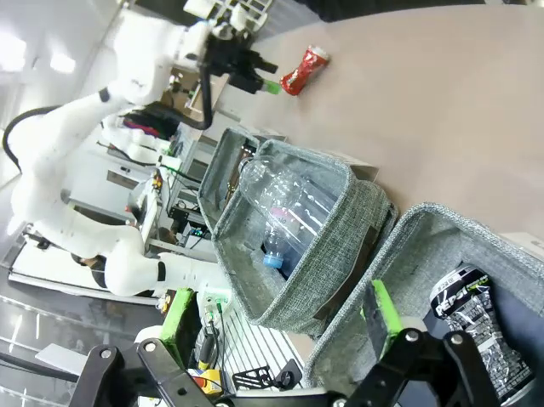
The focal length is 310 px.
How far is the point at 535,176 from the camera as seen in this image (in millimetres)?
223

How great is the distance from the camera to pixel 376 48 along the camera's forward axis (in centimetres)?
49.7

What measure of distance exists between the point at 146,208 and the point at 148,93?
7.084ft

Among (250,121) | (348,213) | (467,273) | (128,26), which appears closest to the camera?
(467,273)

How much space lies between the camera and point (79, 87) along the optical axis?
3655 millimetres

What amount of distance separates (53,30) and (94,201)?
279.6 centimetres

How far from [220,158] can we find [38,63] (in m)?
3.47

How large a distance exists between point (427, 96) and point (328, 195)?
218mm

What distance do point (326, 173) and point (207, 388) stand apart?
71.3 centimetres

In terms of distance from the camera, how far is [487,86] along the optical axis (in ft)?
0.96

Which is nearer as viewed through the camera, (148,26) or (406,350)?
(406,350)

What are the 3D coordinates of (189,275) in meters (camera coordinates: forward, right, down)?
(0.885, -0.247, 0.215)

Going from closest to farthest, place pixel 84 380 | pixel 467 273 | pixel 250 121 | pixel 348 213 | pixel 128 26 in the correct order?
pixel 84 380 → pixel 467 273 → pixel 348 213 → pixel 128 26 → pixel 250 121

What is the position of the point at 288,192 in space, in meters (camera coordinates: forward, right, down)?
(0.557, 0.029, -0.020)

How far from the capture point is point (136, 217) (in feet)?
8.84

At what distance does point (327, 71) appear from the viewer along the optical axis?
61.9 centimetres

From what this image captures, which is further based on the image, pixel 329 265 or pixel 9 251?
pixel 9 251

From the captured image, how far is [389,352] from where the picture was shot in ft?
0.30

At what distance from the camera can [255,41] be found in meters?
4.28

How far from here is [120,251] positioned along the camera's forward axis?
0.78 m

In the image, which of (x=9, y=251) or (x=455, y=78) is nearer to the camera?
(x=455, y=78)

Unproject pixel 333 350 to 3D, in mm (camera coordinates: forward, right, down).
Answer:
(303, 66, 158)

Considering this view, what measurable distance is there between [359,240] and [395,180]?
4.17 inches
